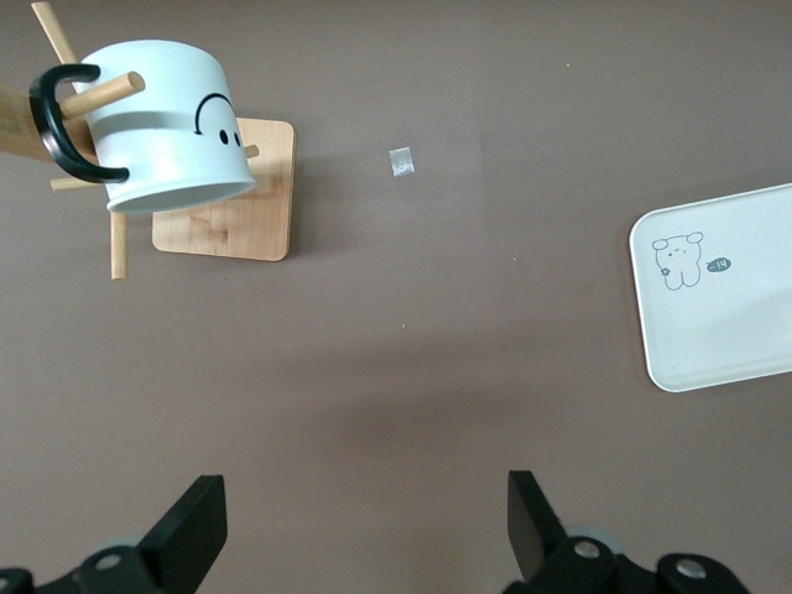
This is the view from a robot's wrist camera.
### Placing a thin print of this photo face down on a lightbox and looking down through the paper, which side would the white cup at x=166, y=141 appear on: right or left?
Right

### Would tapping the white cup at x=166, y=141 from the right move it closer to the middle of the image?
No

